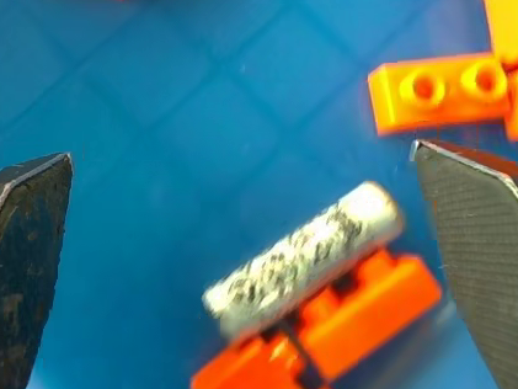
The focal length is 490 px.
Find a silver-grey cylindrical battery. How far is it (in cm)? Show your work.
Location: (262, 292)
Edges: (218, 321), (394, 201)
Apparent size = sqrt((394 - 218)**2 + (321 - 201)**2) = 213 px
Physical size ~ 5.0 cm
Depth = focal length * physical size / apparent size = 490 * 5.0 / 213 = 11.5 cm
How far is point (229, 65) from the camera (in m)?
0.12
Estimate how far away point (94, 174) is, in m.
0.12
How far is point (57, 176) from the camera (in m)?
0.09
